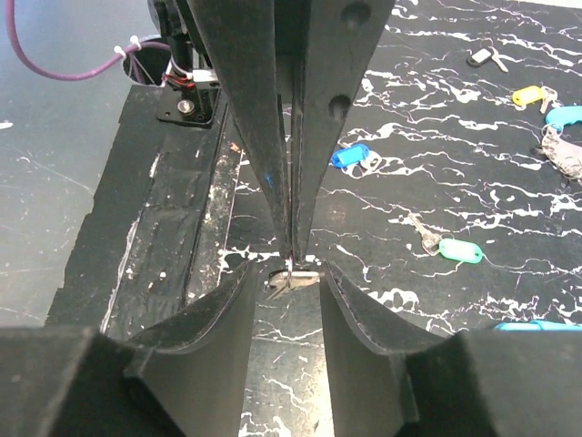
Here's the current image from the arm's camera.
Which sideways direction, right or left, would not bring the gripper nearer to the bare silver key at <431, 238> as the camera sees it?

left

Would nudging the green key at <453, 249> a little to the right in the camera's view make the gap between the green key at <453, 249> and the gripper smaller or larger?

larger

